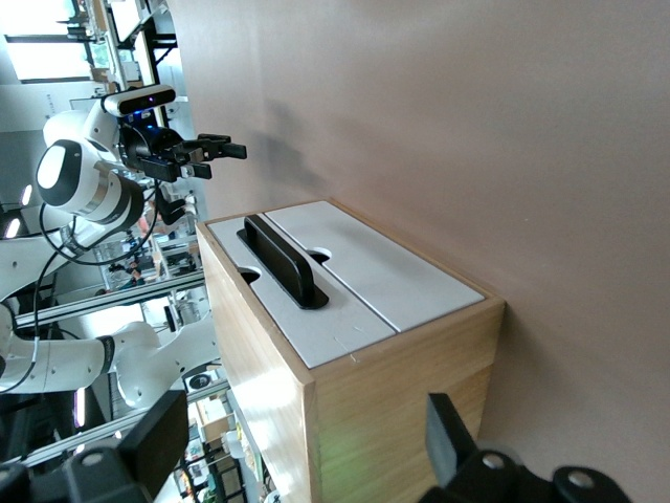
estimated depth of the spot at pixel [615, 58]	244 mm
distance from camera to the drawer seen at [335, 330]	329 mm
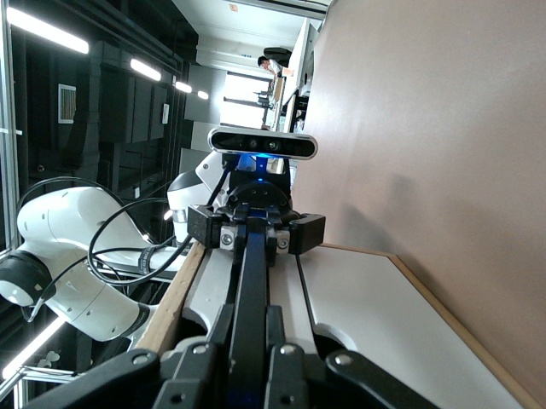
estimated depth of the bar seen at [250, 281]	172 mm
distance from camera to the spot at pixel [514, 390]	166 mm
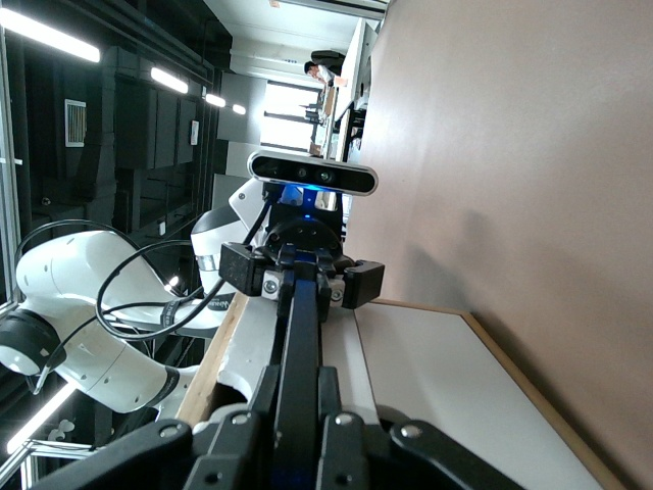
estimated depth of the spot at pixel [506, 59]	351 mm
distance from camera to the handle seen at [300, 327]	182 mm
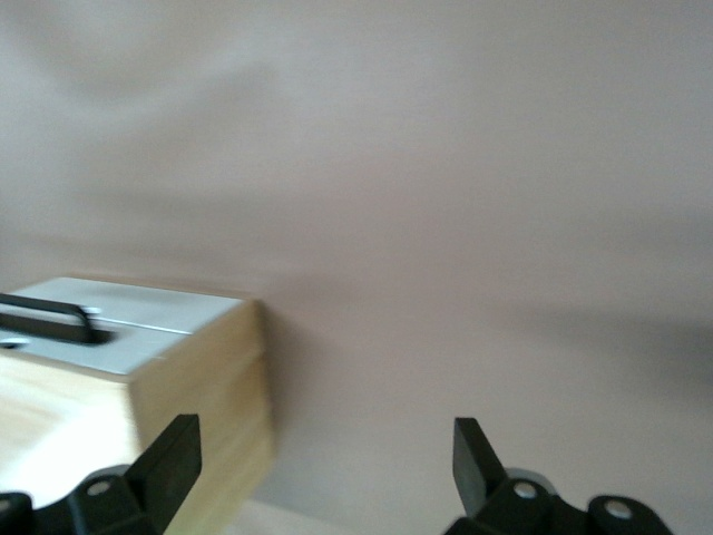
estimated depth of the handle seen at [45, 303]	442 mm
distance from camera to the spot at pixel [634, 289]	392 mm
